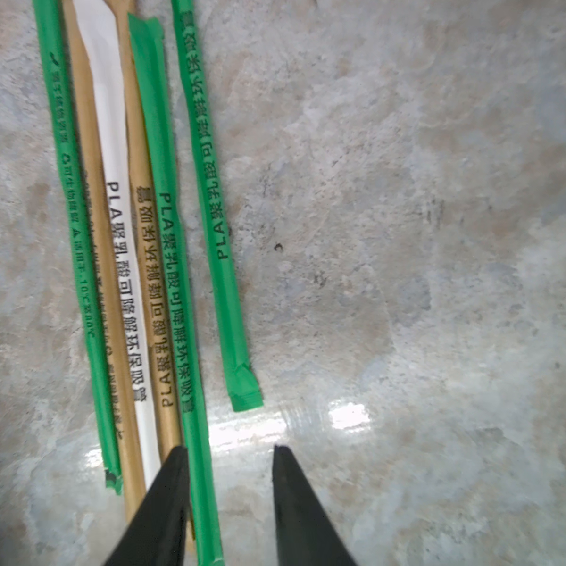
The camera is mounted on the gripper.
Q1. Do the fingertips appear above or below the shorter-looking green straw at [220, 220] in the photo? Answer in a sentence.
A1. The fingertips appear below the shorter-looking green straw at [220, 220] in the photo.

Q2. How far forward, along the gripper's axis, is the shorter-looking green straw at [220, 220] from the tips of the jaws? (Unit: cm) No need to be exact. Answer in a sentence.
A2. The remaining forward travel before the fingers are even with the shorter-looking green straw at [220, 220] is 7 centimeters.

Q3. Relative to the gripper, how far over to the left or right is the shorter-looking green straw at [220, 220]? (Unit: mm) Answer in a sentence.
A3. For the fingers to line up with the shorter-looking green straw at [220, 220], the hand should shift 10 millimeters to the left.

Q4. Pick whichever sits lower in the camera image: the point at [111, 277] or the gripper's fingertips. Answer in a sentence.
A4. The gripper's fingertips are lower in the camera image.

